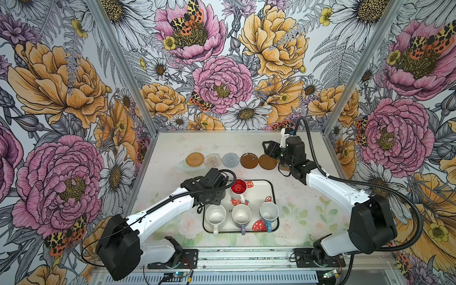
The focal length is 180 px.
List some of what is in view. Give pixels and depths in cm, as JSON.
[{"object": "white mug blue handle", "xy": [266, 209], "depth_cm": 80.1}]
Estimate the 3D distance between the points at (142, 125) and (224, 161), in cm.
57.2
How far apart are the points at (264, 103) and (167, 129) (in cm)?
69.8
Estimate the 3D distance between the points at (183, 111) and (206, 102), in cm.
16.8
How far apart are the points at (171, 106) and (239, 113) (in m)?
0.433
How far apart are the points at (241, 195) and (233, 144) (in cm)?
39.2
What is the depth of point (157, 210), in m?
0.477
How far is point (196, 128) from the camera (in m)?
1.278
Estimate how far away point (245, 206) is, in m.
0.811
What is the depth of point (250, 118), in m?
1.216
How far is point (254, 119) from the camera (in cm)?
122.3
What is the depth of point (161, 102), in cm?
111.4
